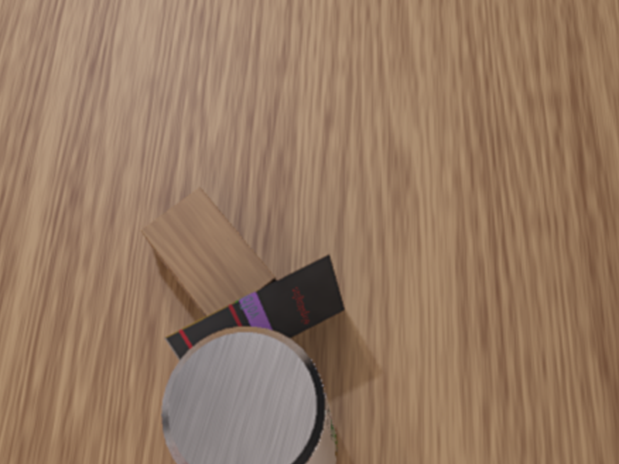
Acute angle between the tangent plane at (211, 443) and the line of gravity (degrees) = 90 degrees
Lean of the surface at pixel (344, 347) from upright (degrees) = 90 degrees
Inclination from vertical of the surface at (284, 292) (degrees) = 10 degrees
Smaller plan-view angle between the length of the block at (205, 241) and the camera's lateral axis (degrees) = 51 degrees
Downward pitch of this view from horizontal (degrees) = 67 degrees
